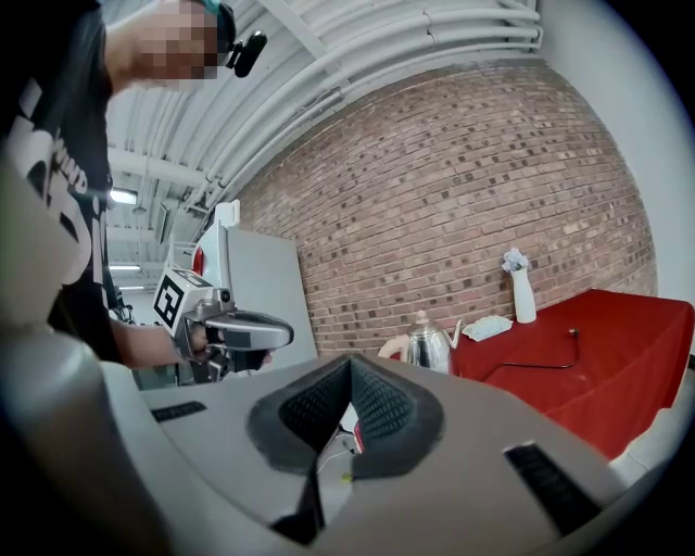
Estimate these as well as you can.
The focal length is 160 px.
Let me know the depth of the spot at (353, 142). Report lengths in m. Use a full sentence.
The z-distance from the camera to the spot at (353, 142) is 0.994 meters.
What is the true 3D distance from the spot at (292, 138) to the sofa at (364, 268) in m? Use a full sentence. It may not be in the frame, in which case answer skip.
skip
How big is the depth gap between the spot at (390, 192) and the kettle at (429, 345) in m? Use a full sentence. It may not be in the frame, in which case answer skip.
The depth gap between the kettle at (429, 345) and the farther spot at (390, 192) is 0.518 meters.
farther from camera: the spot at (424, 286) than the spot at (300, 393)?
Yes
